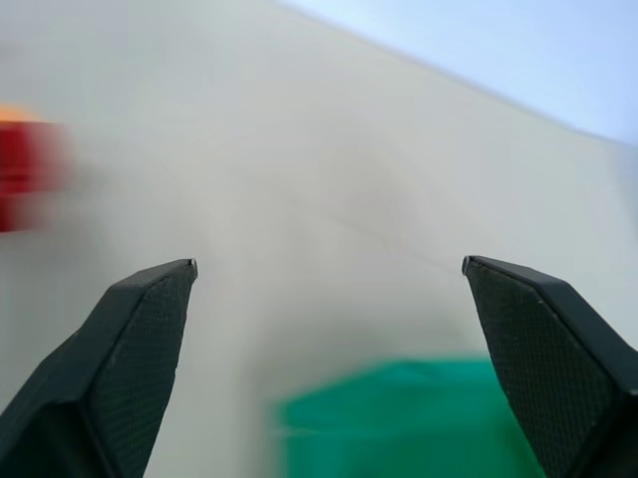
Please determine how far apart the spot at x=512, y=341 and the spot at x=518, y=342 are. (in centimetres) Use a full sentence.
The estimated distance from the spot at x=518, y=342 to the spot at x=512, y=341 is 0.2 cm.
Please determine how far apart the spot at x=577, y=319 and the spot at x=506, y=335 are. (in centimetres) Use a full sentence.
The estimated distance from the spot at x=506, y=335 to the spot at x=577, y=319 is 1.8 cm.
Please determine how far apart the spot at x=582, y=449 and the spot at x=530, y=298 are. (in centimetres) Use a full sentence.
The estimated distance from the spot at x=530, y=298 to the spot at x=582, y=449 is 2.5 cm.
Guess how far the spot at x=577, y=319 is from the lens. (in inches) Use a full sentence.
Looking through the camera, the spot at x=577, y=319 is about 2.6 in away.
